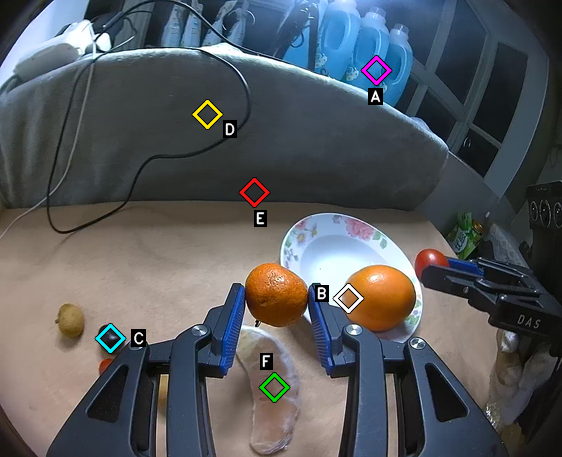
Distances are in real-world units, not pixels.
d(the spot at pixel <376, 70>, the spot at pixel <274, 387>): 640 millimeters.
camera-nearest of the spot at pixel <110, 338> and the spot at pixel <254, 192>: The spot at pixel <110, 338>.
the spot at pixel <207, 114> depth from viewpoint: 197 millimeters.
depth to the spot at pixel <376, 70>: 389 millimeters.
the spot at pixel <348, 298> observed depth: 184 millimeters.
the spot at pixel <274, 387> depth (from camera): 128 millimeters.
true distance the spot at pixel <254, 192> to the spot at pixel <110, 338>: 246 millimeters.
